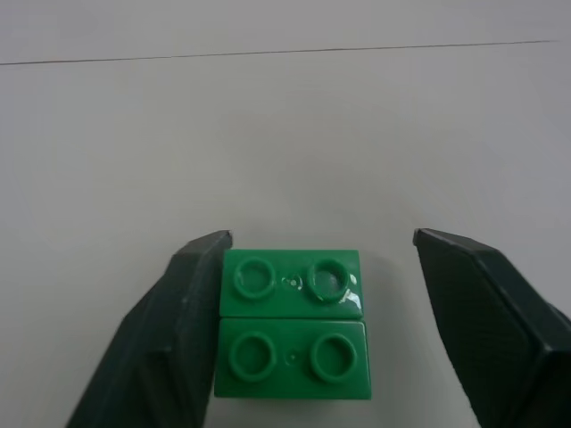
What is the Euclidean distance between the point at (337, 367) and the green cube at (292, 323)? Around 0.014 m
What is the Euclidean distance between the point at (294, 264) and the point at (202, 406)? Around 0.038 m
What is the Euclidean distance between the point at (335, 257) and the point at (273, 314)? Around 0.021 m
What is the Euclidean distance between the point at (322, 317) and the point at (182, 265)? Around 0.035 m
